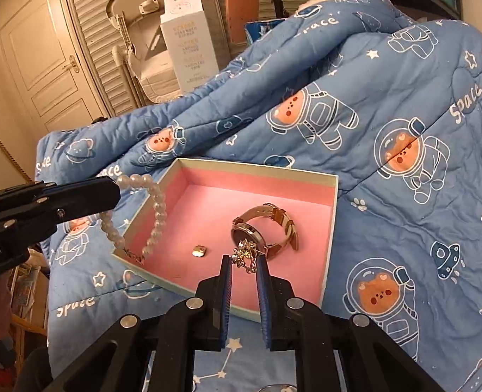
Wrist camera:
depth separation the surface at (147, 306) to the pink-lined box at (207, 196): 9.4 centimeters.
depth separation the surface at (390, 332) to the quilt at (401, 224): 7.1 centimeters.
depth separation the surface at (243, 107) to the surface at (226, 37): 21.1 centimeters.
depth separation the surface at (245, 174) to the surface at (89, 49): 63.2 centimeters.
depth to the surface at (277, 188): 25.1 centimeters.
true distance the surface at (245, 174) to the quilt at (401, 224): 19.7 centimeters.
